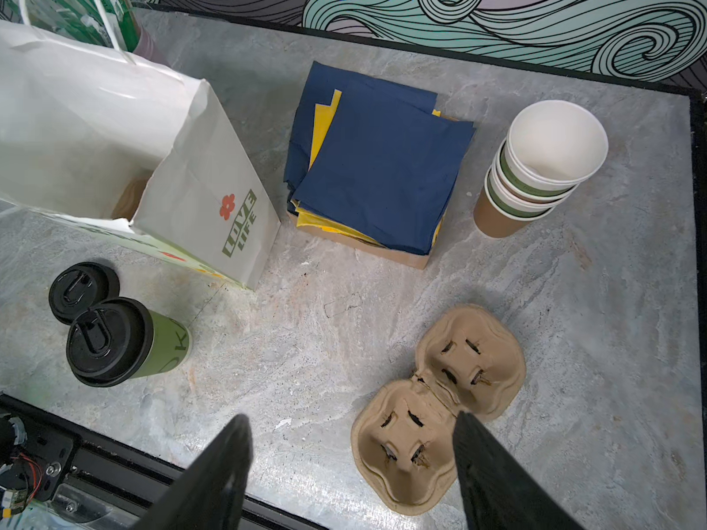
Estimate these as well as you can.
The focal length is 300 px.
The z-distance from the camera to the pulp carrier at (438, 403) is 12.7 inches.
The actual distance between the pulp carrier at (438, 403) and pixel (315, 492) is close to 7.4 inches.
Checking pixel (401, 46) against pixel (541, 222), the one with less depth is pixel (541, 222).
